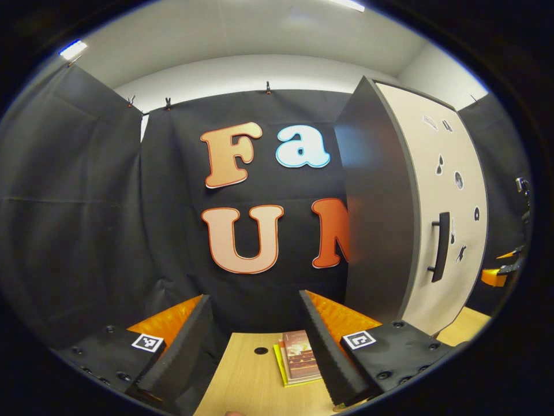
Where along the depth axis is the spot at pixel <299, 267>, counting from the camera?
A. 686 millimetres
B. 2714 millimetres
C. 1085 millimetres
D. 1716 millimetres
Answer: A. 686 millimetres
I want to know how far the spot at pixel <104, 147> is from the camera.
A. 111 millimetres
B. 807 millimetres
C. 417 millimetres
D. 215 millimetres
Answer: C. 417 millimetres
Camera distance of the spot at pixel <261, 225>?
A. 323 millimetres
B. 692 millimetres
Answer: B. 692 millimetres
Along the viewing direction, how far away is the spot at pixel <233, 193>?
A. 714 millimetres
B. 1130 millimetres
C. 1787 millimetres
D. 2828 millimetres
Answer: A. 714 millimetres
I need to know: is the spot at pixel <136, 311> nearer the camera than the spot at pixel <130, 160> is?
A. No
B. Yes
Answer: B. Yes
